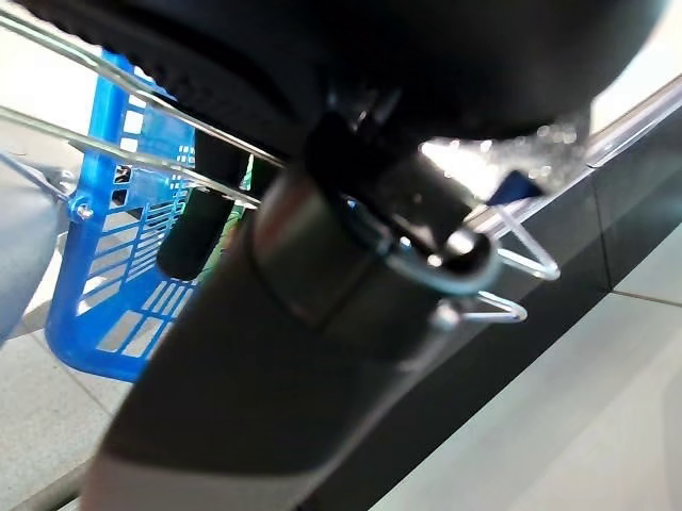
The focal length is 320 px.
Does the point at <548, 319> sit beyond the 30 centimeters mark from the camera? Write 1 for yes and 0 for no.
1
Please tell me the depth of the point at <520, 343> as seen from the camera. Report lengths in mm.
618
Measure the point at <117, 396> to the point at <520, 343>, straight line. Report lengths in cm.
68
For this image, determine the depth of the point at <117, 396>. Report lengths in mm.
470
